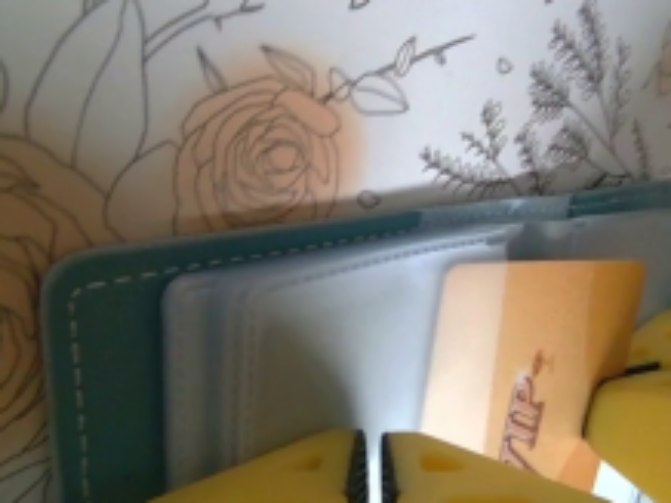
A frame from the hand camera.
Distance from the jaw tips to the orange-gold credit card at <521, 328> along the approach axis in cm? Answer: 2 centimeters
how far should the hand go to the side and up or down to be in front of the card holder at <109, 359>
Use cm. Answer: Left: 3 centimeters and up: 3 centimeters
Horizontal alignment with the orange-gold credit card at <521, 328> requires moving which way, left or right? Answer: Right
